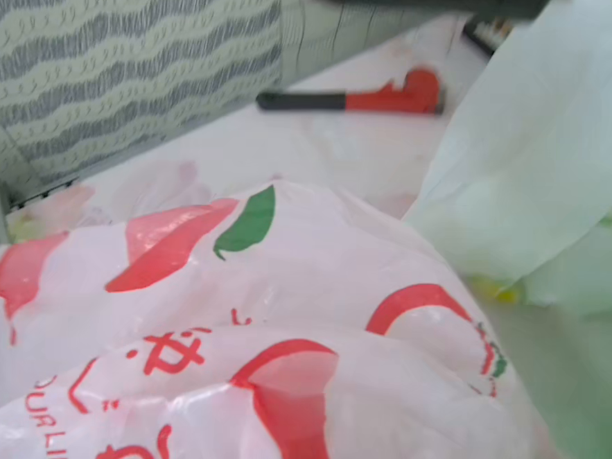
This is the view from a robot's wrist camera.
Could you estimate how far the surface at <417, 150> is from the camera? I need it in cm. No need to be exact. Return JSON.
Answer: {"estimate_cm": 55}
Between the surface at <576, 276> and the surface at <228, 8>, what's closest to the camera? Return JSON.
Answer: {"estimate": "surface at <576, 276>"}
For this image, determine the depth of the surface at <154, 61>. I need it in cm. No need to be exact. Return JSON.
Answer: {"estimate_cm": 54}
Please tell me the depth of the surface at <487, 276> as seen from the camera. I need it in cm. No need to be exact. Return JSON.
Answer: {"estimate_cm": 41}
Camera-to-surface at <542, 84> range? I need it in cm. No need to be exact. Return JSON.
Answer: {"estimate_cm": 37}
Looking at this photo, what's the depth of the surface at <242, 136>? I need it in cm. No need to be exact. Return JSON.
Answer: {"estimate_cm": 56}
